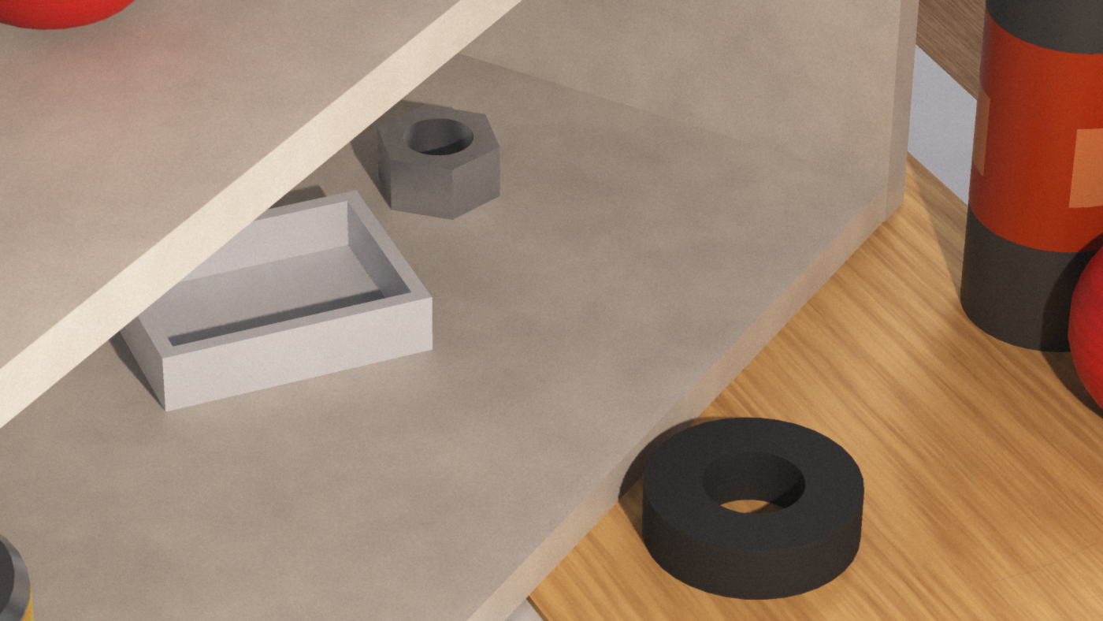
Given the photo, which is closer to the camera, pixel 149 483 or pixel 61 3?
pixel 61 3

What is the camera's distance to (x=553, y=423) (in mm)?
1143

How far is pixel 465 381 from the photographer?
116.2cm

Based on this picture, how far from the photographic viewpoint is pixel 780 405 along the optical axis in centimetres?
117.8

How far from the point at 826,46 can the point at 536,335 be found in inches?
6.05

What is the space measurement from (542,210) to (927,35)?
66.76 inches

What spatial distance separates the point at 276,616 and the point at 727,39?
1.019 feet

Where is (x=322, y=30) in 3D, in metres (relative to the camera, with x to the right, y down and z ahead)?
(-0.059, -0.072, 0.928)

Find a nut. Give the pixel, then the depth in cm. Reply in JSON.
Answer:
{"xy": [438, 161], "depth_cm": 123.3}

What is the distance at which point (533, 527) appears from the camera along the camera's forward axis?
3.604 feet

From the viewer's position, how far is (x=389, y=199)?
49.07 inches

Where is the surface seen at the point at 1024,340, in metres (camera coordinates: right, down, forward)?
(0.158, 0.010, 1.205)

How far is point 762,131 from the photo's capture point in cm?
127.9

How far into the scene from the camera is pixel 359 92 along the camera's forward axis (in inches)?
35.80

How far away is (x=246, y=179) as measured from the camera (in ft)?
2.864

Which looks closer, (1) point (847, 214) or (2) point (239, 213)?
(2) point (239, 213)

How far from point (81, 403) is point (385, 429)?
0.322 feet
